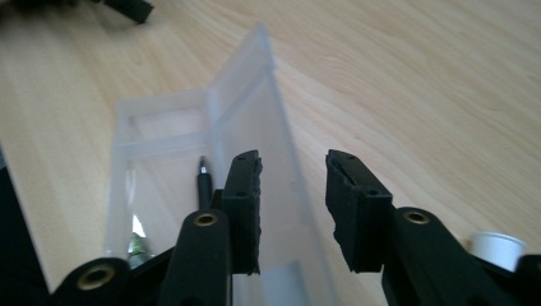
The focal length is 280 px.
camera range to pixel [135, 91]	25 cm.
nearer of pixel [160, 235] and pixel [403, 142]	Pixel [160, 235].
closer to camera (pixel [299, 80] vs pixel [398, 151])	Pixel [398, 151].
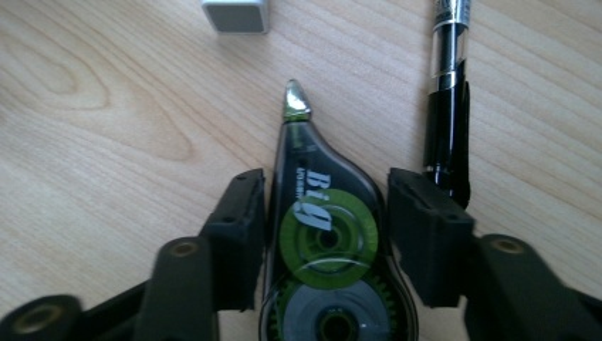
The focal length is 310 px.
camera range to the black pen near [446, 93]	11 cm.
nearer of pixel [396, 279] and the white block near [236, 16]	Pixel [396, 279].
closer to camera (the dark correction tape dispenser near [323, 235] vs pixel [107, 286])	The dark correction tape dispenser near [323, 235].
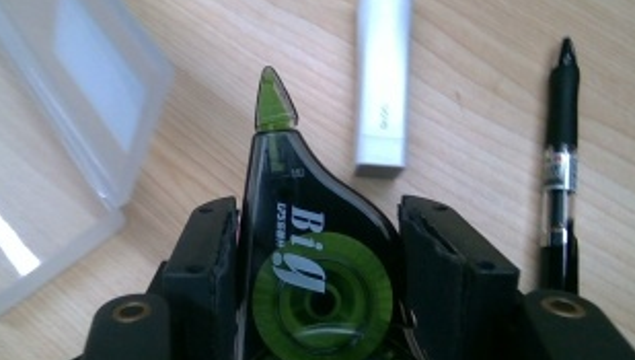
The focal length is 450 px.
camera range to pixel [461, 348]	7 cm.
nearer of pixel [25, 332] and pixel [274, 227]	Pixel [274, 227].
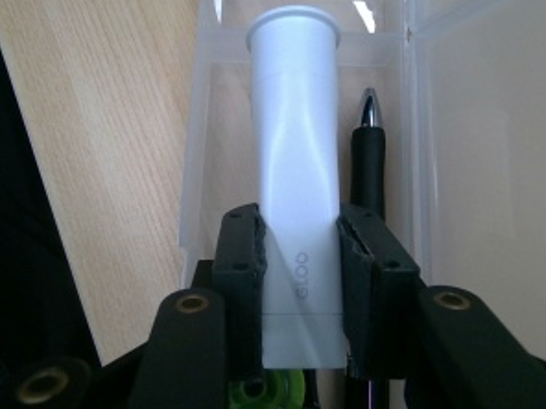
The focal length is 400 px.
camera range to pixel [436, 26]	16 cm.
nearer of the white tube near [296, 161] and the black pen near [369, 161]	The white tube.
